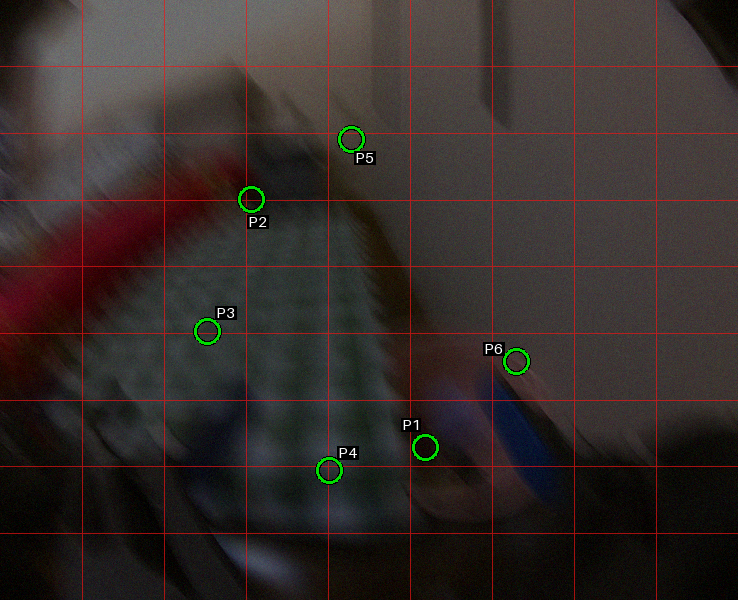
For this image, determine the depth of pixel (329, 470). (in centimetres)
19.9 cm
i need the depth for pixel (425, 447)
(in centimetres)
39.8 cm
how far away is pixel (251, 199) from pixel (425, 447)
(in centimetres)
127.4 cm
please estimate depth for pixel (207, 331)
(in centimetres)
33.9 cm
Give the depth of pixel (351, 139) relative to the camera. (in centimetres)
148.6 cm
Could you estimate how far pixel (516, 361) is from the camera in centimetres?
34.3 cm
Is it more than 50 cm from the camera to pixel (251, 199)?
Yes
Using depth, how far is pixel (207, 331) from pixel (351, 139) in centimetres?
153.4 cm
